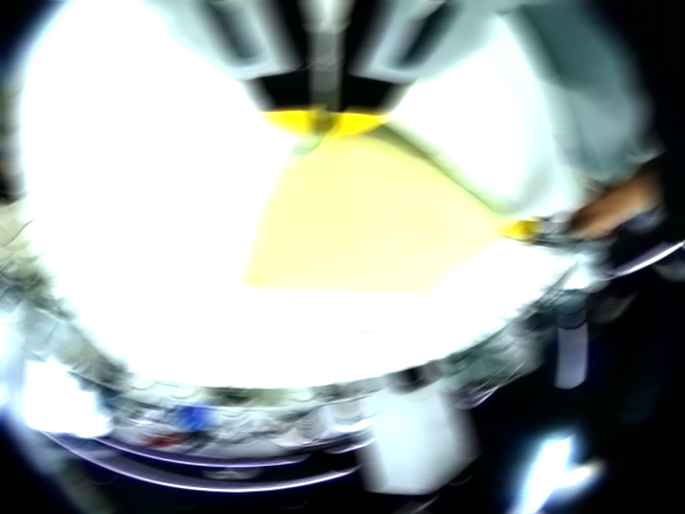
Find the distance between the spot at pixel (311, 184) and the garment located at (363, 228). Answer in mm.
77 millimeters.
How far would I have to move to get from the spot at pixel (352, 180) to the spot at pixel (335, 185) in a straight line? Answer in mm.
14 millimeters.
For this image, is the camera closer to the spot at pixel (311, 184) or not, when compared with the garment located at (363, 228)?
Yep.
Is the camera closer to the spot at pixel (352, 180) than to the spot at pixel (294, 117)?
Nope.
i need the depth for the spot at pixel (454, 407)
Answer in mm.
2233 millimeters.
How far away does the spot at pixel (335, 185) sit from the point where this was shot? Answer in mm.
176 millimeters.
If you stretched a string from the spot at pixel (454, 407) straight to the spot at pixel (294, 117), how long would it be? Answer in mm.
3773 millimeters.
